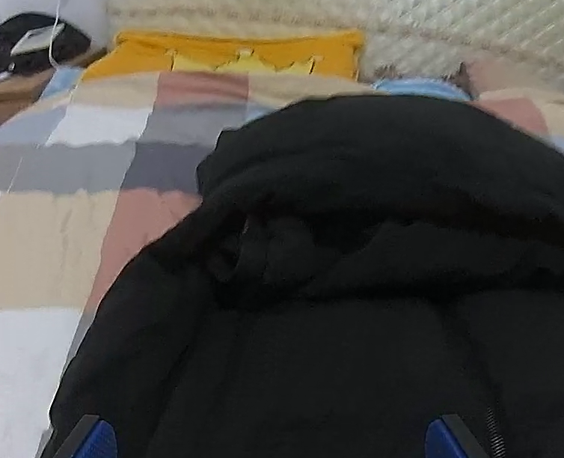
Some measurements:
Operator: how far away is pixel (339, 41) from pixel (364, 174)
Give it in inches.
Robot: 30.8 inches.
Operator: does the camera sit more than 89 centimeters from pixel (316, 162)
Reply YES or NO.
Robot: NO.
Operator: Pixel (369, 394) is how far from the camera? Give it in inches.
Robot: 11.0 inches.
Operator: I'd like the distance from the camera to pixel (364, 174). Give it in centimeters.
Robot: 37.9 centimeters.
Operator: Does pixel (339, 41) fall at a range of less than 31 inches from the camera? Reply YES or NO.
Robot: NO.
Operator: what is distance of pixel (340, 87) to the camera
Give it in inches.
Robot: 34.2 inches.
